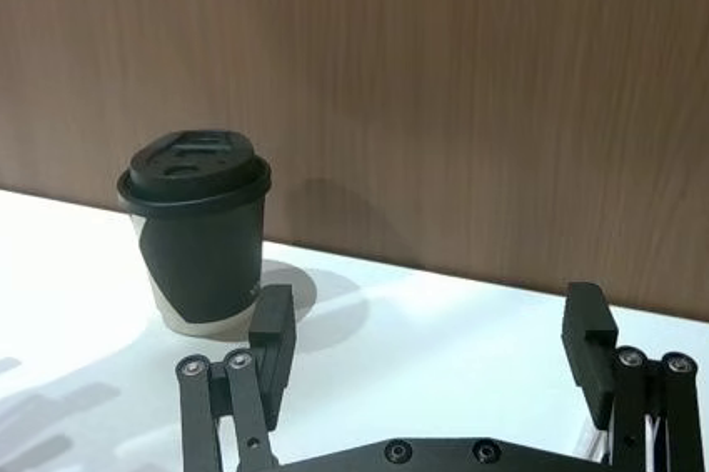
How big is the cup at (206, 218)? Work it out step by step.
Real span: about 12.2 cm
Edges: (178, 132), (241, 321)
Span in the image = sqrt((241 - 178)^2 + (321 - 132)^2) = 199 px
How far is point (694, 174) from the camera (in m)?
0.388
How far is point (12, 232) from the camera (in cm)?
52.2
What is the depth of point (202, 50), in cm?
47.1
